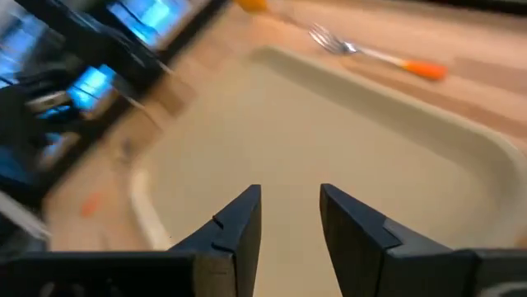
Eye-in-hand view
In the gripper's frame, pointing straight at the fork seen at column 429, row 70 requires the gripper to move up.
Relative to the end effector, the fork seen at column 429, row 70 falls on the right.
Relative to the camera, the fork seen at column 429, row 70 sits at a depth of 12.7 inches.
